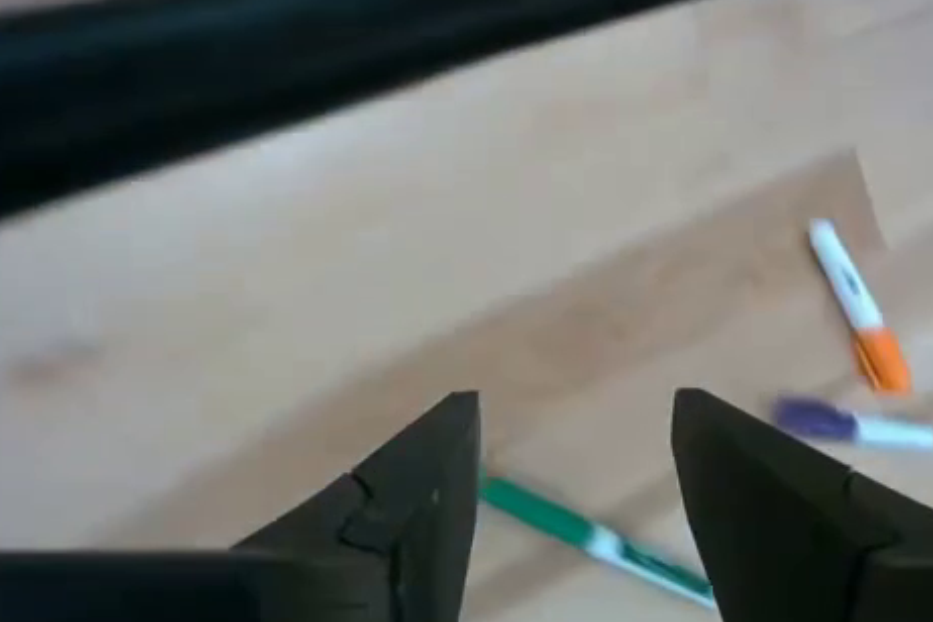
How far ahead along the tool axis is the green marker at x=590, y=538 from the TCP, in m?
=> Approximately 0.102 metres.
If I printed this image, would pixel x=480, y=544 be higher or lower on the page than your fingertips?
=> Lower.
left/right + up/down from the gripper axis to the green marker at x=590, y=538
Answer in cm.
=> Right: 1.4 centimetres; down: 10.7 centimetres.
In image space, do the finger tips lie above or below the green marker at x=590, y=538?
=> Above.
